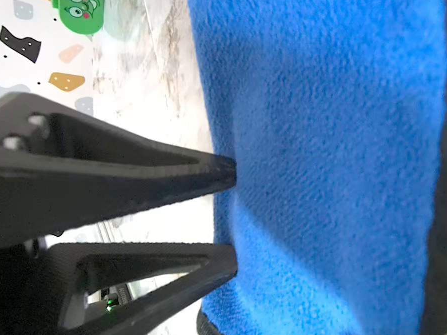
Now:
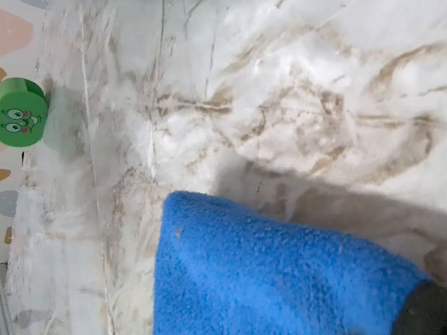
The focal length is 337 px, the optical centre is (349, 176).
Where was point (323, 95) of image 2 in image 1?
out of view
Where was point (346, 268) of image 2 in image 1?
out of view
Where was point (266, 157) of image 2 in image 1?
out of view
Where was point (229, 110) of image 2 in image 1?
out of view
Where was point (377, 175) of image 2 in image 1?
out of view
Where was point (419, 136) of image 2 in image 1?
out of view
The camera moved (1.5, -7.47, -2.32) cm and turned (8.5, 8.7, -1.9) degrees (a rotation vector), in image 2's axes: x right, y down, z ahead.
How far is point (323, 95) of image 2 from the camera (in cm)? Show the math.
Same point in image 1: out of view, so can't triangulate
Depth ≈ 11.8 cm
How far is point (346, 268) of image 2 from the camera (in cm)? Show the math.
Same point in image 1: out of view, so can't triangulate
Depth ≈ 8.5 cm
